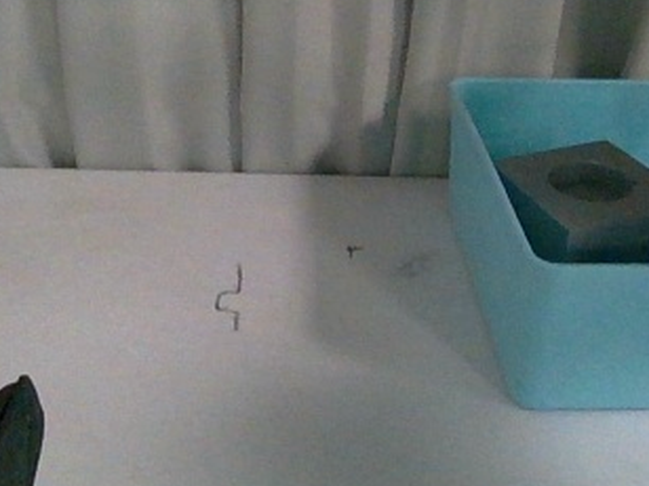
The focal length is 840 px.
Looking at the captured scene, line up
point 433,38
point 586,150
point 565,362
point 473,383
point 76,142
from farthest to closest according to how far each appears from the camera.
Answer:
point 76,142, point 433,38, point 586,150, point 473,383, point 565,362

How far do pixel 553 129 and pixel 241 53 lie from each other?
23.8 cm

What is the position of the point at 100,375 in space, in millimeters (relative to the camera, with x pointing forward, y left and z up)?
(486, 131, -77)

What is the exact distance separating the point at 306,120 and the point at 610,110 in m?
0.23

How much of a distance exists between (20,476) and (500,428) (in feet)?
1.31

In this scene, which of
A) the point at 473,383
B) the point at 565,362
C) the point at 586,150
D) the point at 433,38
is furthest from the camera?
the point at 433,38

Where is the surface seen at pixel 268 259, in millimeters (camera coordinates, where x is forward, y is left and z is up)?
(586, 39, -11)

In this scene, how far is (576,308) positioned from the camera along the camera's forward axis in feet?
1.40

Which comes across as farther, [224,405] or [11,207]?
[11,207]

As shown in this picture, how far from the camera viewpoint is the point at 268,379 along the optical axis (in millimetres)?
490

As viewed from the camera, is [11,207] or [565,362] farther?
[11,207]

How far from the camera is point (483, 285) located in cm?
53.3

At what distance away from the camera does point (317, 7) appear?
0.59 metres

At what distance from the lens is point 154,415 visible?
18.18 inches

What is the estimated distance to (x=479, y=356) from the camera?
51.4 centimetres

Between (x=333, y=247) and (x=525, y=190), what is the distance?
0.15 m

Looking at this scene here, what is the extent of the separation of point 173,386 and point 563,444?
216mm

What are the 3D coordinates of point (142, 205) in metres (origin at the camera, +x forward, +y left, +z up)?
(0.638, 0.140, 0.029)

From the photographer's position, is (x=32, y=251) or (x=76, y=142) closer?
(x=32, y=251)

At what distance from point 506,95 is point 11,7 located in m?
0.36

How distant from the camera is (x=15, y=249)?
0.58 m

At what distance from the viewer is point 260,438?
45.0 centimetres

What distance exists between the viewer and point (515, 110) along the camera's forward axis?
2.022 ft
